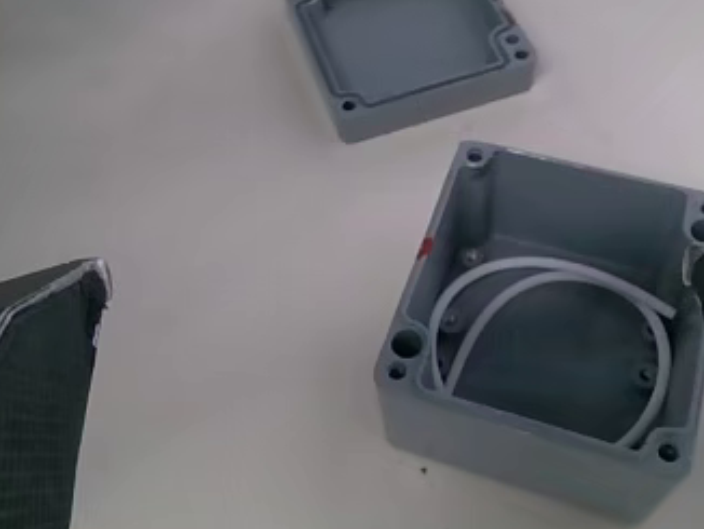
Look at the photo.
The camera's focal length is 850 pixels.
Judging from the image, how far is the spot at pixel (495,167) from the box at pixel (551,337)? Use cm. My estimate is 5.2 centimetres.
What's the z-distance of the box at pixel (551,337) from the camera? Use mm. Looks like 240 millimetres.
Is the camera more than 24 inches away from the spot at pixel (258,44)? No
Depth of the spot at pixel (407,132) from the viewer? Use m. Its depth is about 0.291 metres.
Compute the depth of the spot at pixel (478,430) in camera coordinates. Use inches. About 7.7 inches from the camera.
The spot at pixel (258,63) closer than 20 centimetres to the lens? No
